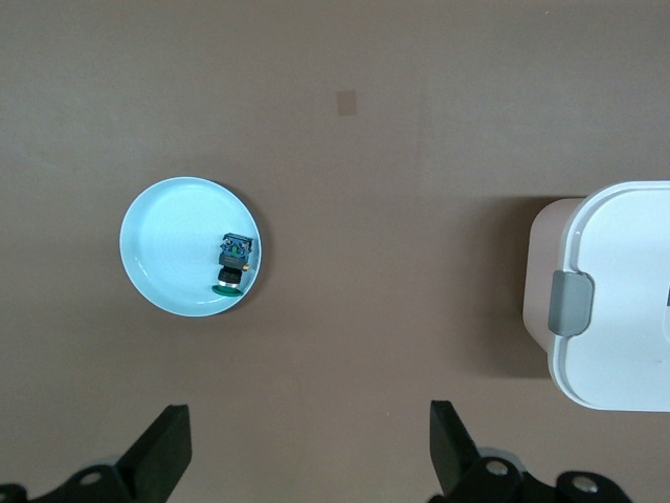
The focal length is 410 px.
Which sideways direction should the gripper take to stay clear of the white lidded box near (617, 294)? left
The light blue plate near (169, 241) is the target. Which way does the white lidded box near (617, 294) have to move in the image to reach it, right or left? left
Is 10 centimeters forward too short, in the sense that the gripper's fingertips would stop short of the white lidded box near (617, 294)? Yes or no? yes
